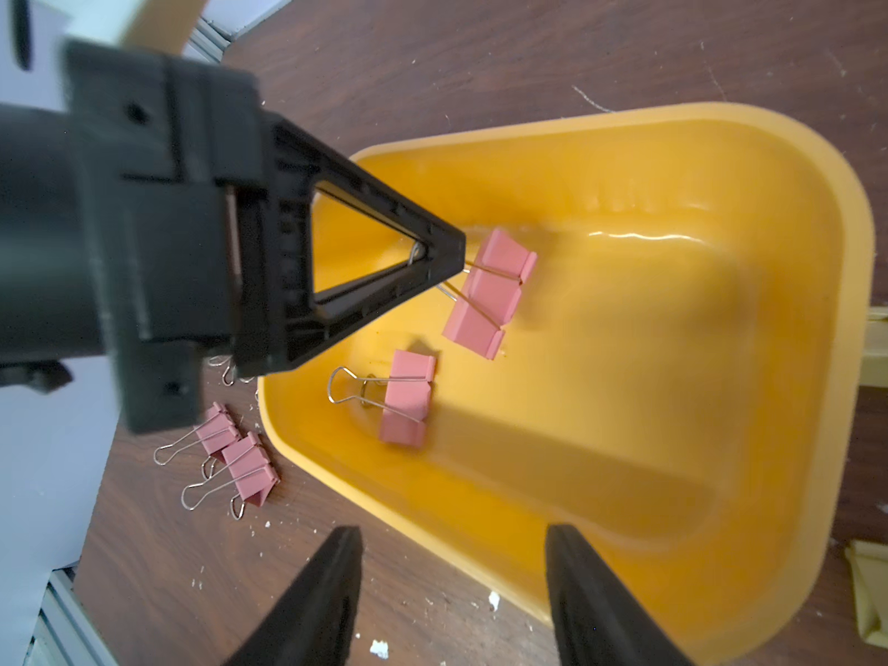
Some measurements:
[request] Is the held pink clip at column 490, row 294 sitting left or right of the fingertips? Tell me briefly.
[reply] I'm going with right.
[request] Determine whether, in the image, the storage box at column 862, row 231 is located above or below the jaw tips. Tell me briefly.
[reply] The storage box at column 862, row 231 appears above the jaw tips in the image.
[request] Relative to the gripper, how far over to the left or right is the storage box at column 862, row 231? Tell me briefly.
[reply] 112 mm to the right, approximately.
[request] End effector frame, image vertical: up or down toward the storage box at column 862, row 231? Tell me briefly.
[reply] Up from the camera's view.
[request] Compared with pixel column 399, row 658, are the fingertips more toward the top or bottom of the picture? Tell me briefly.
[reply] The fingertips are closer to the top edge than pixel column 399, row 658.
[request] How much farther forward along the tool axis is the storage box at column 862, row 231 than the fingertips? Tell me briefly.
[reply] Close to 38 mm.
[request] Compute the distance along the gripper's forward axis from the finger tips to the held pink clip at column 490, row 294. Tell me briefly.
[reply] 105 mm in the pointing direction.
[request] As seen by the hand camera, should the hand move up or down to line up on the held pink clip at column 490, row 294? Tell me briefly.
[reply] Move the hand up.
